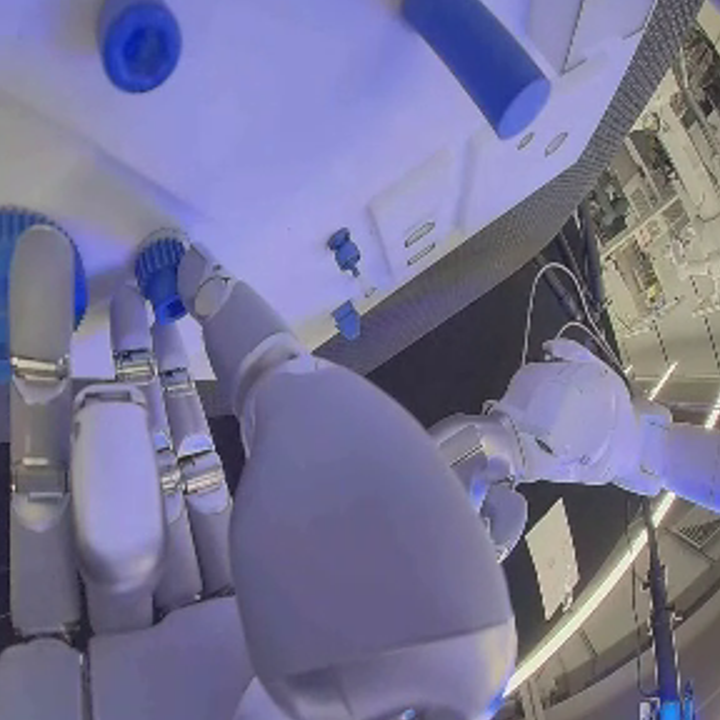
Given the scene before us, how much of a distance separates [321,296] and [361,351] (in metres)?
0.265

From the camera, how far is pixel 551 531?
111.0cm

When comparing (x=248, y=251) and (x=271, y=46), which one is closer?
(x=271, y=46)

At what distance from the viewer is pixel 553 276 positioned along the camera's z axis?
0.742 m

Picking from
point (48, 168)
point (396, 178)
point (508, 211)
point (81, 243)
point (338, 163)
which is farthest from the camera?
point (508, 211)

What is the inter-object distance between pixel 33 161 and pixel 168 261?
0.056 meters

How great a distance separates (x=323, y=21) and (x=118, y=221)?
8.0 cm

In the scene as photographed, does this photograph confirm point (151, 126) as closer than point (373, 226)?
Yes

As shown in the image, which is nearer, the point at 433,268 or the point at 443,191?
the point at 443,191

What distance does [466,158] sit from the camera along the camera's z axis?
188 mm

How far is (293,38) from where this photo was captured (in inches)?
2.81

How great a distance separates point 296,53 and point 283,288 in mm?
137

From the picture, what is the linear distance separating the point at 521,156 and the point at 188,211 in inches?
8.42

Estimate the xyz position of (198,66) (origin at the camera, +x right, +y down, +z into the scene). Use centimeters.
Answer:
(-3.3, -5.7, 6.2)

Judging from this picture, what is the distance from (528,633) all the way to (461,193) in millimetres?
1329

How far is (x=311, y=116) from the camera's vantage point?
97mm

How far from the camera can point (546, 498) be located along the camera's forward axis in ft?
3.761

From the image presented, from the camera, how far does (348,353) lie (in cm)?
48.1

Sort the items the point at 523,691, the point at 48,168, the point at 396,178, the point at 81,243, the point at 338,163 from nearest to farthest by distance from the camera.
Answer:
1. the point at 48,168
2. the point at 81,243
3. the point at 338,163
4. the point at 396,178
5. the point at 523,691

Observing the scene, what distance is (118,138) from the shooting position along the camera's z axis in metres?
0.059

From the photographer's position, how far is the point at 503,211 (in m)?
0.314

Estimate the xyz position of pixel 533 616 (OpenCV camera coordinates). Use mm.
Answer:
(685, 712, 1049)

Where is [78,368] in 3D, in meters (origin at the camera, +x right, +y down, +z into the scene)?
(-0.143, 0.001, 0.132)
